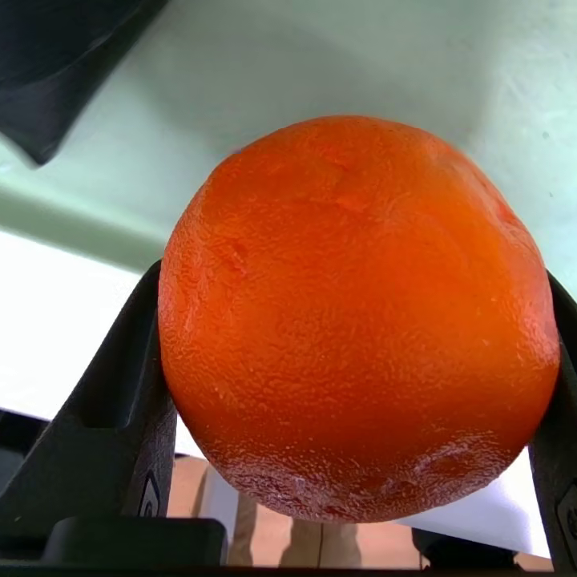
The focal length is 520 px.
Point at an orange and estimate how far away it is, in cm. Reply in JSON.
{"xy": [361, 341], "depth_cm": 7.3}
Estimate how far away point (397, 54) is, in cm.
12.2
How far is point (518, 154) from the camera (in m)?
0.14
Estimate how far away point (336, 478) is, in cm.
7.8
